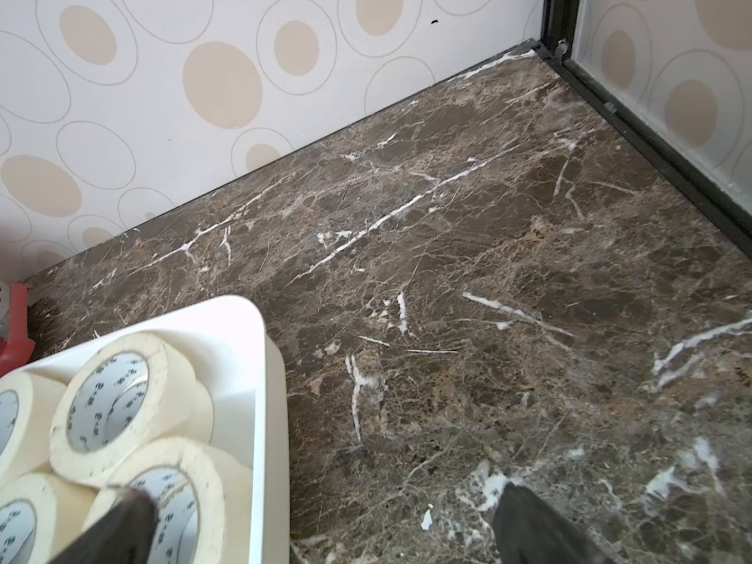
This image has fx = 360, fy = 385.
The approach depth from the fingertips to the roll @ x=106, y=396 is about 18.5 cm.
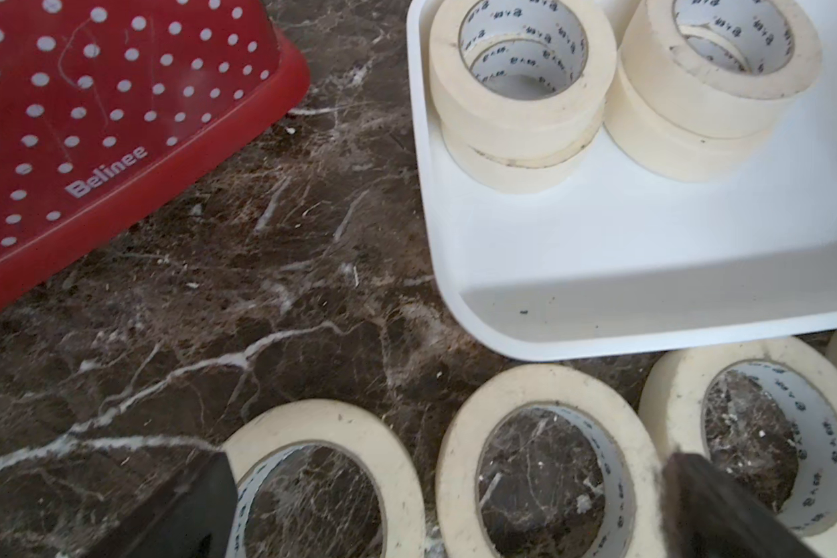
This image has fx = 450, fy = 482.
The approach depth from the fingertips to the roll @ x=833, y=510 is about 8.1 cm.
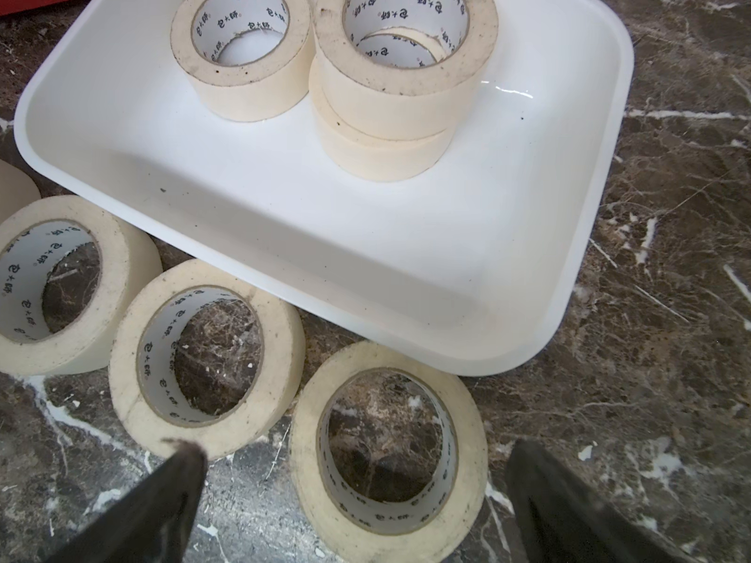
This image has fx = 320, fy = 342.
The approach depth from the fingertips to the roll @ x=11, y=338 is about 10.1 cm.
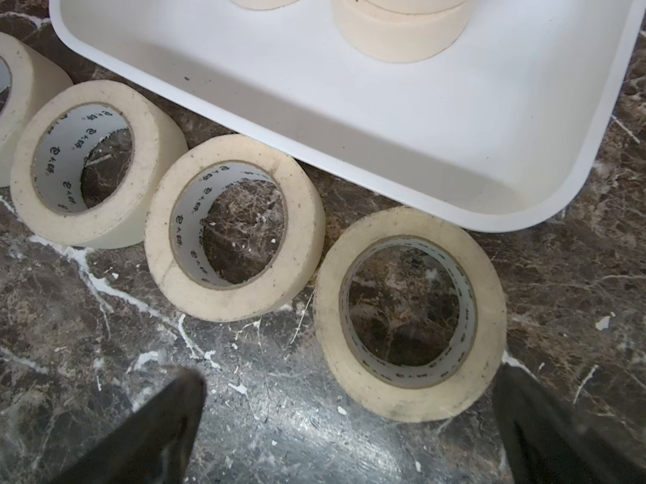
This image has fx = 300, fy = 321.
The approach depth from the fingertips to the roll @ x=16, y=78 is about 19.2 cm.
